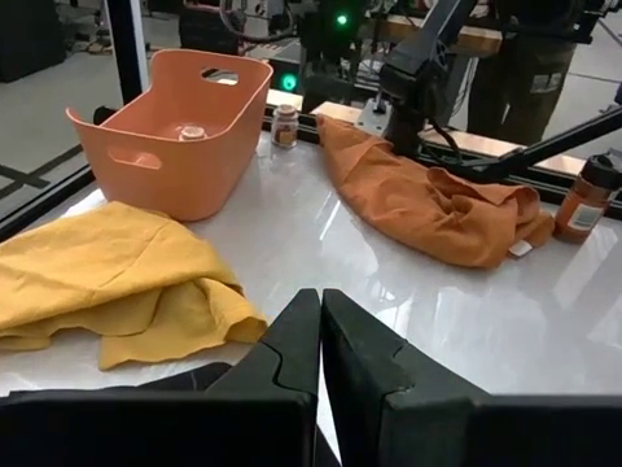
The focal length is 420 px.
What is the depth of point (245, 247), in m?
0.484
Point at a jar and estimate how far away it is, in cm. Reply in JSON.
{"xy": [605, 173], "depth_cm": 48.5}
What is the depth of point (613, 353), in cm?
40.6
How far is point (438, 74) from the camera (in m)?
0.572
